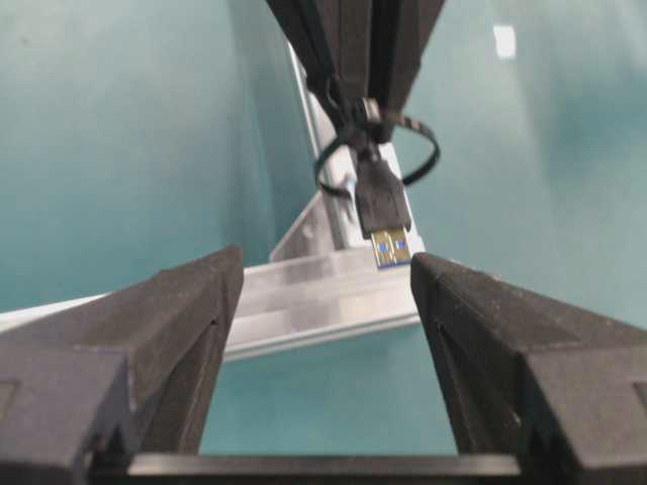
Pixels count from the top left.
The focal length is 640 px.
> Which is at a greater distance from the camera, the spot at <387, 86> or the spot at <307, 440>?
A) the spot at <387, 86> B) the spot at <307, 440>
B
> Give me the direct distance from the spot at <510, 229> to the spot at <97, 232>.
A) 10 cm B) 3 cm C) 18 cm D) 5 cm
C
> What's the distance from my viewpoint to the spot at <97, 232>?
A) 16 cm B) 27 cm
B
